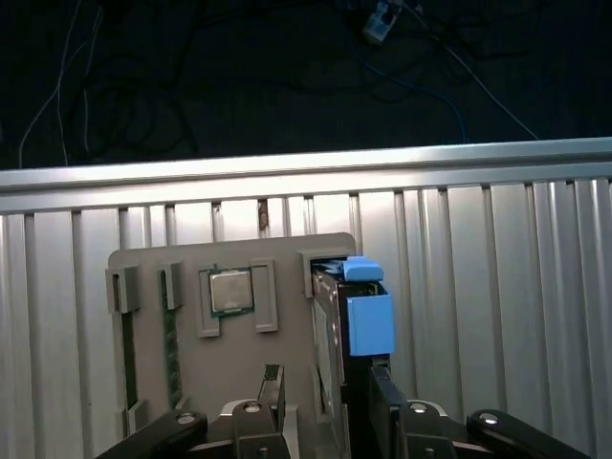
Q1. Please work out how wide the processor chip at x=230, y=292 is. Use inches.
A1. Best guess: 1.3 in.

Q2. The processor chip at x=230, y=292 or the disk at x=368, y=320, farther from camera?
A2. The processor chip.

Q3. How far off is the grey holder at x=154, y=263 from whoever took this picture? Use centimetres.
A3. I'd estimate 31.5 cm.

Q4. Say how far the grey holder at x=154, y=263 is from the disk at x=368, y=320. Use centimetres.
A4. Roughly 21.4 cm in a straight line.

